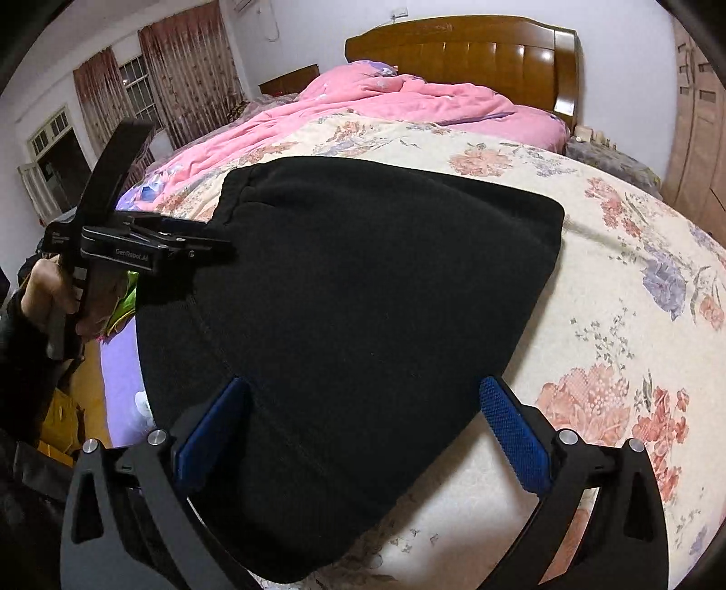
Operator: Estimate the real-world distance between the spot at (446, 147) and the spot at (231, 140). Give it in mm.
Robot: ~957 mm
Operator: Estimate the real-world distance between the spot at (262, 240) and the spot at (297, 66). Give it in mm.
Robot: ~3343 mm
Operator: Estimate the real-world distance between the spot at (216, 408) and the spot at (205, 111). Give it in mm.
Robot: ~4577 mm
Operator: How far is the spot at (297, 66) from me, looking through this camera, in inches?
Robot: ~87.0 in
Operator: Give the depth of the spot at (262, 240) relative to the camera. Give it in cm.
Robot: ~18.5 cm
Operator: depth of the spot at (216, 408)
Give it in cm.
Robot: ~8.4 cm
